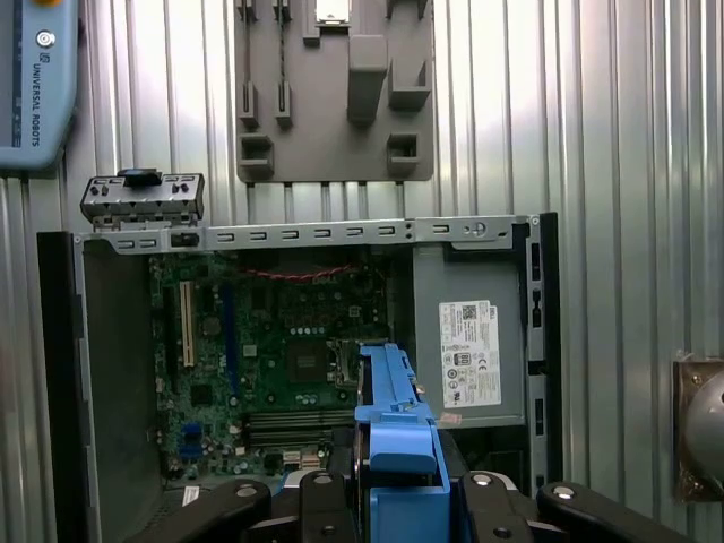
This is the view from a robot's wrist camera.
For the disk at (396, 434) versus the grey plastic fixture at (334, 102), the deeper object is the grey plastic fixture.
In camera coordinates, the grey power supply box at (470, 362) has a depth of 32.6 centimetres.
The segment joining the open computer case at (62, 375) and the ribbed metal tabletop at (611, 136) has a length of 55.8 centimetres.
From where the picture was taken, the open computer case at (62, 375) is about 30.4 centimetres away.
The camera sees the small perforated metal bracket at (141, 203) at a depth of 34.0 centimetres.
